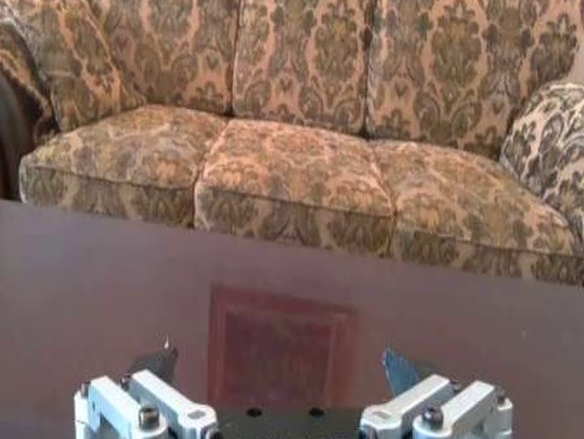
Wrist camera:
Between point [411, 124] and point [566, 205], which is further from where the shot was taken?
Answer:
point [411, 124]
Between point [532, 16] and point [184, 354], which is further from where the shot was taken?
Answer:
point [532, 16]
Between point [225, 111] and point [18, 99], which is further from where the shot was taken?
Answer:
point [225, 111]
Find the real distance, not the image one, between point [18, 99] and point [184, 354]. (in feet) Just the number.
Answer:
3.3
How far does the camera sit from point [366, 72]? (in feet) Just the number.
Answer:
5.5
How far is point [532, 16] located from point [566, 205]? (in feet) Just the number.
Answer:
2.1
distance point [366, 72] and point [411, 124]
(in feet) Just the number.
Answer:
0.8
